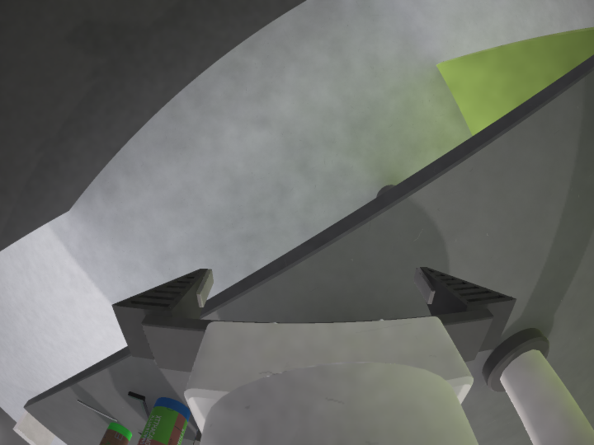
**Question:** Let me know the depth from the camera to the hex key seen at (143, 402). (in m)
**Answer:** 0.303

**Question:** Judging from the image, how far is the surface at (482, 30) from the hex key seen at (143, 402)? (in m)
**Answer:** 1.166

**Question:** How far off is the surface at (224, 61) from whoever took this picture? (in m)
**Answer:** 0.732

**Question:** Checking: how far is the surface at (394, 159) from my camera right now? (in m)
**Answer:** 0.818

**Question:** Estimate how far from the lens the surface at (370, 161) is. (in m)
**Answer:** 0.823

